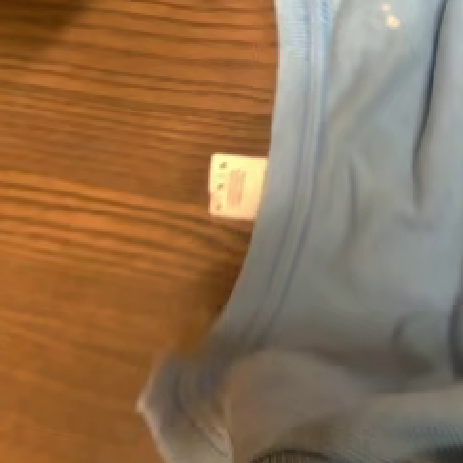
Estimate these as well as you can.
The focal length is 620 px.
Am I right that the small white tag at (239, 170) is wider than 0.009 m?
Yes
